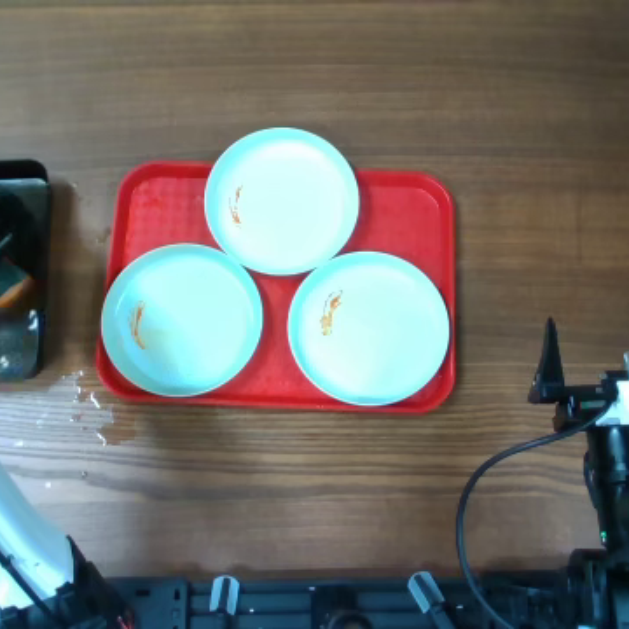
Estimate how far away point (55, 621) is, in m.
0.681
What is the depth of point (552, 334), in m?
0.730
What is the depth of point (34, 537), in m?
0.648
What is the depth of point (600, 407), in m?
0.684
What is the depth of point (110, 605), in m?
0.732
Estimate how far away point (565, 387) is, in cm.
69.2
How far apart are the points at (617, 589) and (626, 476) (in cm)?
9.2
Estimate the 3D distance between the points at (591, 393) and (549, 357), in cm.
4.9
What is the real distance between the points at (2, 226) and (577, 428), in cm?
62.0
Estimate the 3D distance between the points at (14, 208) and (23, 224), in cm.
2.1
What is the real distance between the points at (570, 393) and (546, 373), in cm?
2.7
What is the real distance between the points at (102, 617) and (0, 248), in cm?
39.6
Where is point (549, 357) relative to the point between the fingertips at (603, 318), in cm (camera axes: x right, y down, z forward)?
-6.1, 3.4, -3.3
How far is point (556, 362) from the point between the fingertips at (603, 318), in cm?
7.8
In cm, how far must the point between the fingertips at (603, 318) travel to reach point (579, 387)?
9.1
